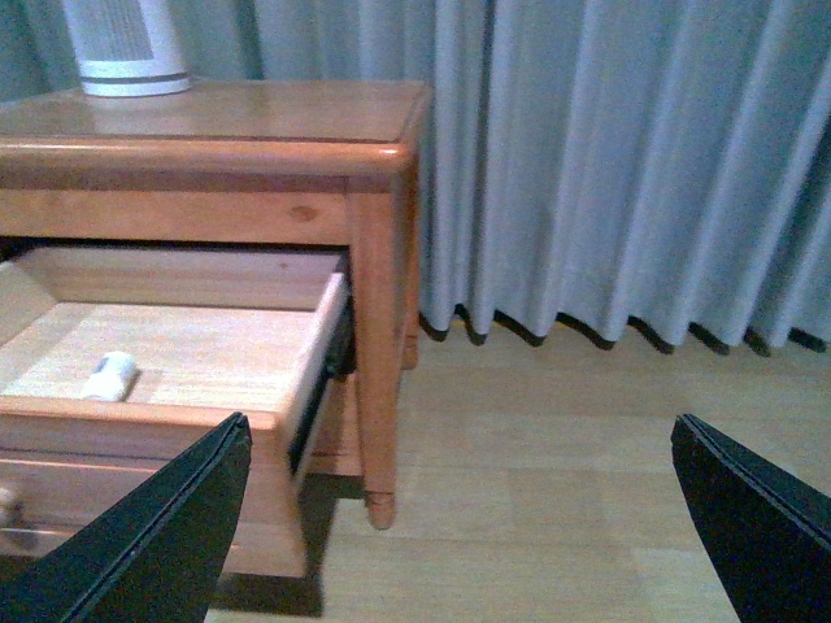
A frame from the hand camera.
- Tell me whether the round knob at pixel (9, 489) is left or right of the end effector.
- Left.
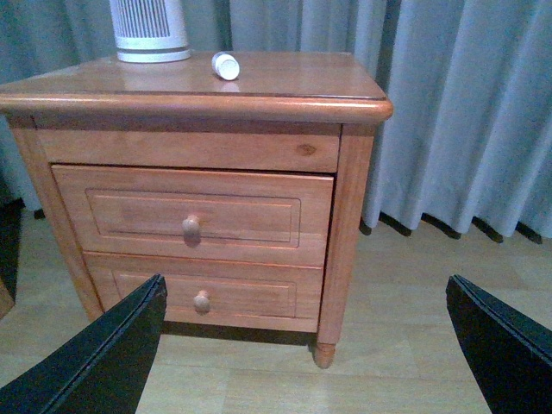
- Tell me whether the drawer at pixel (200, 215) is left or right of the end effector.
- Left.
